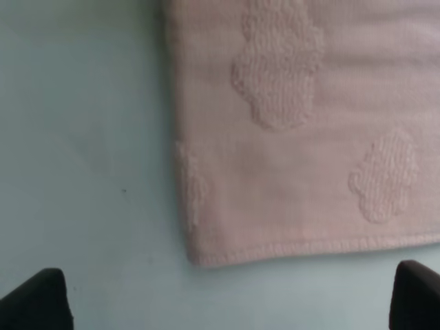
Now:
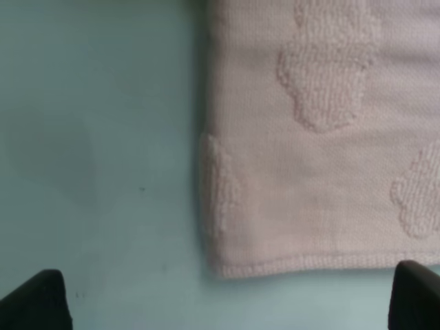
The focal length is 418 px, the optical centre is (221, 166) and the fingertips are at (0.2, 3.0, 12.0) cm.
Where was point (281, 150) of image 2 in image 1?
[243, 150]
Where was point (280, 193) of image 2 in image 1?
[245, 188]
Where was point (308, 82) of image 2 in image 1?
[262, 88]
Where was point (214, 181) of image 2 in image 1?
[183, 181]
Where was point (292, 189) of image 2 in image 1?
[256, 184]
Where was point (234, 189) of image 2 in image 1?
[202, 187]
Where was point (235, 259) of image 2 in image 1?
[209, 250]
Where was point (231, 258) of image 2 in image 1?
[205, 249]
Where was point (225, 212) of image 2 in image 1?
[196, 208]
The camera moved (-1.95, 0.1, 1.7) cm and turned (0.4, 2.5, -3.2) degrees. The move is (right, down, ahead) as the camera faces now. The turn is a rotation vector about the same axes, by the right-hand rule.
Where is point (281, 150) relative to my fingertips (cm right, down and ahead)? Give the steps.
In image 1: (243, 150)
Lens distortion: small
Without the rotation = (243, 150) rotated by (-0.4, -2.5, 3.2) degrees = (226, 154)
Disparity in x = 226 − 281 = -55 px
Pixels from centre = 226 − 221 = 5 px
Depth = (focal length × move right − pixels from centre × move ahead) ÷ disparity = (418 × (-1.95) − 5 × 1.7) ÷ (-55) = (-815.1 − 8.5) ÷ (-55) = -823.6 ÷ (-55) = 15.0 cm
Right of the camera = (x − centre x) × depth ÷ focal length = (281 − 221) × 15.0 ÷ 418 = 2.2 cm
Down from the camera = (y − centre y) × depth ÷ focal length = (150 − 166) × 15.0 ÷ 418 = -0.6 cm
Offset = (right, down, depth) − fingertips = (2.2, -0.6, 15.0) − (0.2, 3.0, 12.0) = (2.0, -3.6, 3.0) cm
Is that point where the fingertips would close? no
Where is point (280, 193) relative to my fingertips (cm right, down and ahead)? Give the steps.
In image 1: (245, 188)
Lens distortion: small
Without the rotation = (245, 188) rotated by (-0.4, -2.5, 3.2) degrees = (225, 192)
Disparity in x = 225 − 280 = -55 px
Pixels from centre = 225 − 221 = 4 px
Depth = (focal length × move right − pixels from centre × move ahead) ÷ disparity = (418 × (-1.95) − 4 × 1.7) ÷ (-55) = (-815.1 − 6.8) ÷ (-55) = -821.9 ÷ (-55) = 14.9 cm
Right of the camera = (x − centre x) × depth ÷ focal length = (280 − 221) × 14.9 ÷ 418 = 2.1 cm
Down from the camera = (y − centre y) × depth ÷ focal length = (193 − 166) × 14.9 ÷ 418 = 1.0 cm
Offset = (right, down, depth) − fingertips = (2.1, 1.0, 14.9) − (0.2, 3.0, 12.0) = (1.9, -2.0, 2.9) cm
Is that point where the fingertips would close? no
